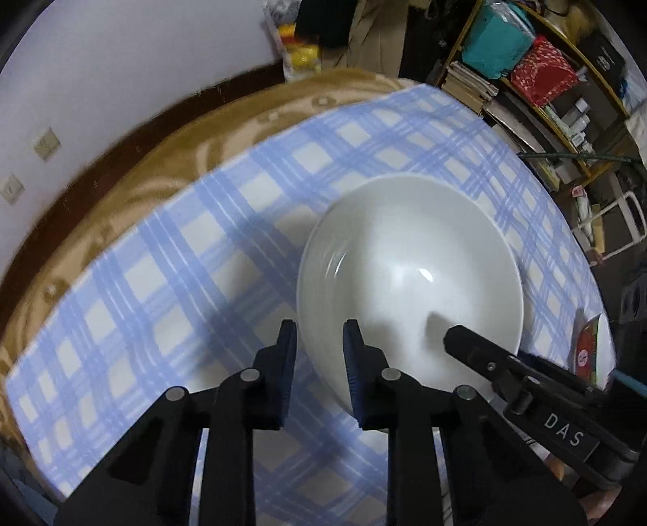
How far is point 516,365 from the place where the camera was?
3.36 inches

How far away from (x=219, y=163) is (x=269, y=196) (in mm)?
61

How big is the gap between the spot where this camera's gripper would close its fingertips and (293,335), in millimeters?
26

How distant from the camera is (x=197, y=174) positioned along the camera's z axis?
0.190m

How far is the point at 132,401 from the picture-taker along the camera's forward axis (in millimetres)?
115

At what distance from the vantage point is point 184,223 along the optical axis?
172 mm

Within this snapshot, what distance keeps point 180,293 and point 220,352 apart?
0.049m

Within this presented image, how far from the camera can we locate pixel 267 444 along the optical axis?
124 millimetres

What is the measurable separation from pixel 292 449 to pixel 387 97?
1.283 feet

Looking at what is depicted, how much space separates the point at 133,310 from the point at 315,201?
16.1cm

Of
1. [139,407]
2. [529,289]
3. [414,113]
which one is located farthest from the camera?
[414,113]

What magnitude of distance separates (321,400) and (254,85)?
3.686ft

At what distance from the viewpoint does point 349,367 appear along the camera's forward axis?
0.299ft

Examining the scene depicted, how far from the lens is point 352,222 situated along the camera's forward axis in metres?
0.139

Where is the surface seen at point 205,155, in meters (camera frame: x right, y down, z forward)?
(-0.108, -0.102, 0.202)

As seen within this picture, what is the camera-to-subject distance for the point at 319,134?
0.724ft

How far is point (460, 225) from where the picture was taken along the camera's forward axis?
142 mm

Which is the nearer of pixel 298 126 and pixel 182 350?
pixel 182 350

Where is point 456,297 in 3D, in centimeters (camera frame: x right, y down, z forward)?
(9.6, 2.4, 15.6)

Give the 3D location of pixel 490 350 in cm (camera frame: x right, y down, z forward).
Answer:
(9.2, 4.7, 10.6)

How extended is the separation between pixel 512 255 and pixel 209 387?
204 mm

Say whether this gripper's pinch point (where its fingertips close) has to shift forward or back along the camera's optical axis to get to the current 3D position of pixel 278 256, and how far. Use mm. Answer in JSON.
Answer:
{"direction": "forward", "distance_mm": 37}

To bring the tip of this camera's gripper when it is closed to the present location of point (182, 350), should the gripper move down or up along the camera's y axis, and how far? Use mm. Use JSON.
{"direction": "down", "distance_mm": 20}

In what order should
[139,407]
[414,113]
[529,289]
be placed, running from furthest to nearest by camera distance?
[414,113], [529,289], [139,407]

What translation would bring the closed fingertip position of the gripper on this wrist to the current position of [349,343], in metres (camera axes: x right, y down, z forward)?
(0.012, -0.001, -0.028)

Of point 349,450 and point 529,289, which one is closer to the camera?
point 349,450

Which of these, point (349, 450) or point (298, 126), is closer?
point (349, 450)
